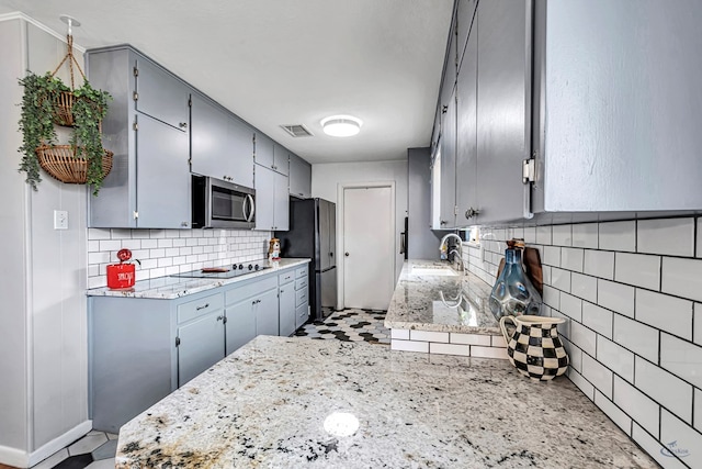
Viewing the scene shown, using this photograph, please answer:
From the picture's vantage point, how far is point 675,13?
1.57ft

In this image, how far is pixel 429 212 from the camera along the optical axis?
13.9ft

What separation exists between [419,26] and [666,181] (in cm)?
170

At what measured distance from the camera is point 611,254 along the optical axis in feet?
2.41

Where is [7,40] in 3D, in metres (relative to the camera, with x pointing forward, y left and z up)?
(1.71, 1.77, 1.00)

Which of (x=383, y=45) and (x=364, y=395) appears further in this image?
(x=383, y=45)

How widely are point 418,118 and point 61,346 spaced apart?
10.4 feet

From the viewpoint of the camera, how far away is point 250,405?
2.56ft

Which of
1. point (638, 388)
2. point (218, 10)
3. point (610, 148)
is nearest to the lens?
point (610, 148)

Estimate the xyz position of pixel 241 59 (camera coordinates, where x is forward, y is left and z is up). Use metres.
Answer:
(2.13, 0.70, 1.11)

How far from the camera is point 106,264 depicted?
2191mm

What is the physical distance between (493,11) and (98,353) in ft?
8.53

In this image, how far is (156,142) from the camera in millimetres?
2189

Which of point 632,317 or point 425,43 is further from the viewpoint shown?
point 425,43

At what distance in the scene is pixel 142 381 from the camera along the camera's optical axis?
1.97 m

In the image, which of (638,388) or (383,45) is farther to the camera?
(383,45)

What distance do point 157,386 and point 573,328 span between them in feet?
6.96

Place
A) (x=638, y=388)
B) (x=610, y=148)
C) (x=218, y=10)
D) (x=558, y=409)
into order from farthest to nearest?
(x=218, y=10)
(x=558, y=409)
(x=638, y=388)
(x=610, y=148)

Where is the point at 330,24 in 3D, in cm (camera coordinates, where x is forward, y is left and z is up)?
(178, 11, 112)

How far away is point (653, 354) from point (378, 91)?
7.94 ft

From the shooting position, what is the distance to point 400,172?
497 cm

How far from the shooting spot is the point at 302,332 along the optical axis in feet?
13.2

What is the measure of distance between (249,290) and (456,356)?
6.99ft
